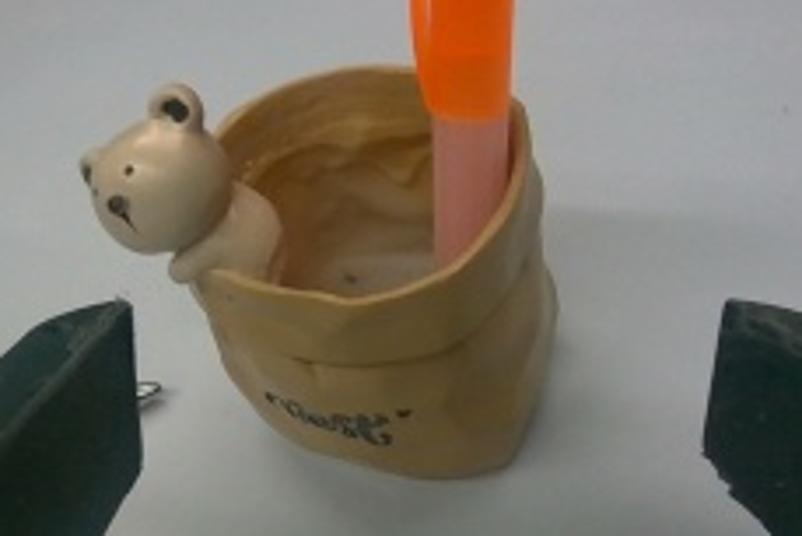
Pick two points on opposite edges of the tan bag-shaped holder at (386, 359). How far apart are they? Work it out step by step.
Actual size ≈ 9.0 cm
Opposite edges: (358, 461), (405, 72)
Apparent size = √((405 − 358)² + (461 − 72)²) = 392 px
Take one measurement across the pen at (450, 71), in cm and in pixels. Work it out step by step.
Actual size ≈ 1.5 cm
Opposite edges: (418, 71), (509, 71)
Apparent size = 509 − 418 = 91 px
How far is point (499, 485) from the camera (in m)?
0.18
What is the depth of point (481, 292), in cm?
13.6
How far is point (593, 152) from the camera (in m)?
0.24
